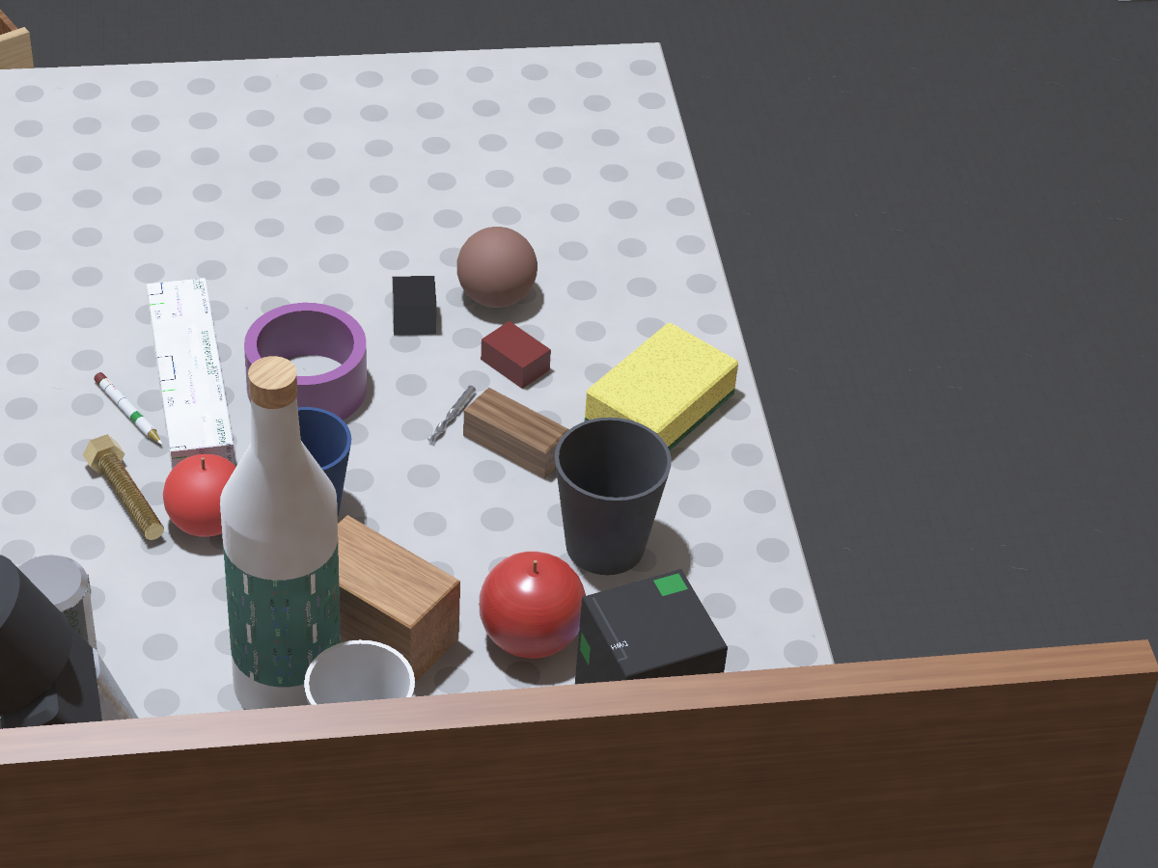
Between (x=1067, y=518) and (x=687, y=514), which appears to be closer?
(x=687, y=514)

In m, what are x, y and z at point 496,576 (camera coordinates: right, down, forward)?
(-0.058, 0.101, 1.716)

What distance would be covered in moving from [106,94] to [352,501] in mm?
555

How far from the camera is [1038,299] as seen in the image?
328.1 cm

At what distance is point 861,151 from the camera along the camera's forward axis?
3491mm

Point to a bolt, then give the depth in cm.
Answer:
(111, 465), 183.4 cm

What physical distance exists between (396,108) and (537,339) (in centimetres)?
35.3

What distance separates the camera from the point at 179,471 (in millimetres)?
1786

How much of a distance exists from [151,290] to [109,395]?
0.318 feet

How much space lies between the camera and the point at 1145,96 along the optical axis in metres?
3.623

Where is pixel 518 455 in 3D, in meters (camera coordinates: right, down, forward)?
(-0.047, 0.017, 1.874)

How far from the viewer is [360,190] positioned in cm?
211.0

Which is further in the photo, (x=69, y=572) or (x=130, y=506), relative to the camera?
(x=130, y=506)

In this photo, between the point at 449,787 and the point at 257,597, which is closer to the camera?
the point at 449,787

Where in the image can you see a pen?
(126, 406)

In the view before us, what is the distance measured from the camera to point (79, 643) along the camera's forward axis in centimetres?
144.5

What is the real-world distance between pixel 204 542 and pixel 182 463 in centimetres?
6.3

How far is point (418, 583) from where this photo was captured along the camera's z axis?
5.585 ft

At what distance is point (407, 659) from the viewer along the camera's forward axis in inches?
66.91
